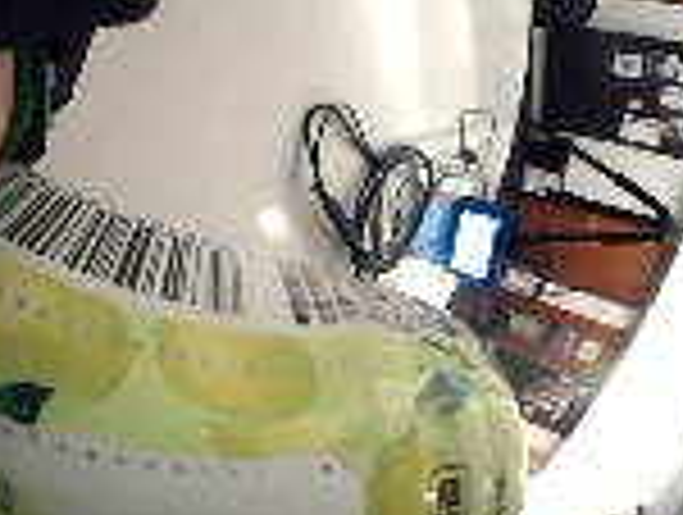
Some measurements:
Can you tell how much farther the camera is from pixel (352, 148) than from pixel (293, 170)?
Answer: approximately 4.3 centimetres
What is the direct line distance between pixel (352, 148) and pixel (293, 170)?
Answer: approximately 7.5 centimetres
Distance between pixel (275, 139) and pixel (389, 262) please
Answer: approximately 18.3 centimetres
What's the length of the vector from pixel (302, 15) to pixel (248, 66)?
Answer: approximately 6.5 centimetres
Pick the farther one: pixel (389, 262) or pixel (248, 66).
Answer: pixel (389, 262)
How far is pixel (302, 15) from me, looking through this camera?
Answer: approximately 22.5 centimetres
